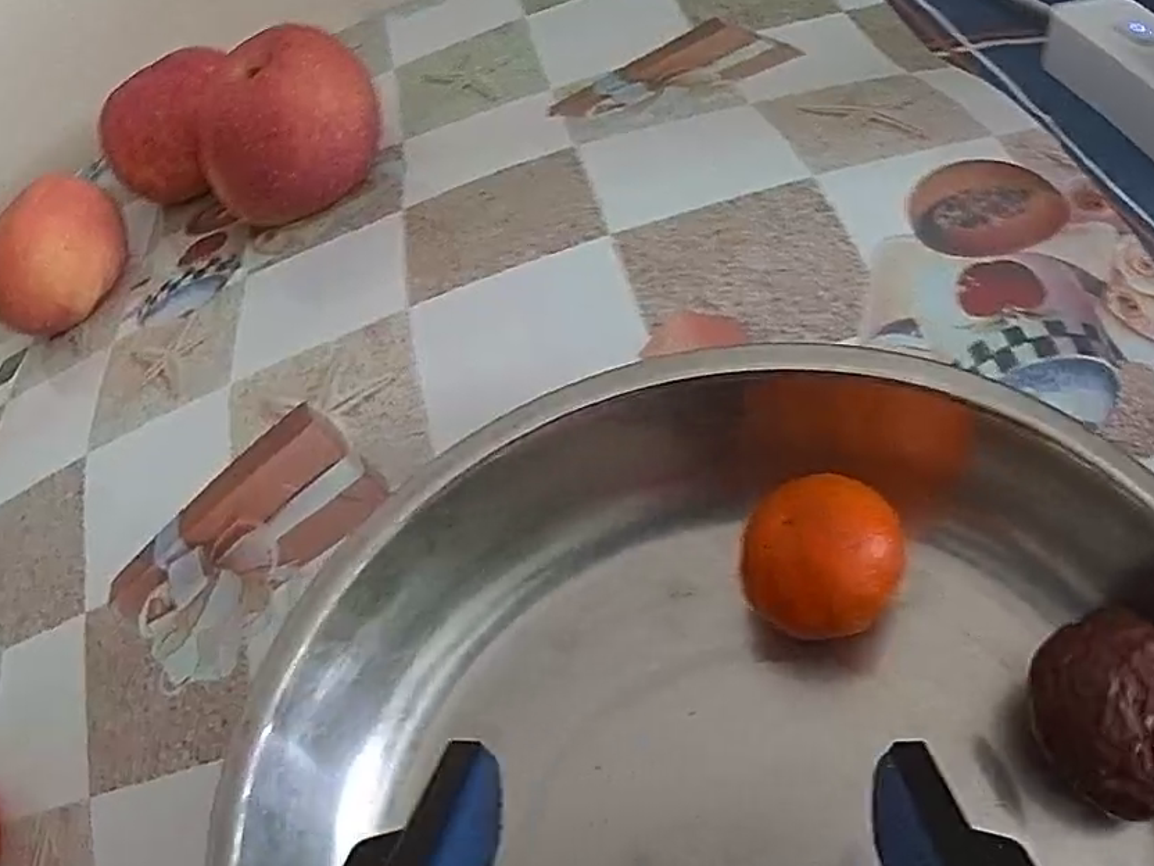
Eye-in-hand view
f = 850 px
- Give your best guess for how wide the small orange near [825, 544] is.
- It measures about 3.4 cm.
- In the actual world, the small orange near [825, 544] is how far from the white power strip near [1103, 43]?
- I get 24.0 cm.
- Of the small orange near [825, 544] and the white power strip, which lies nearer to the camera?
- That's the small orange.
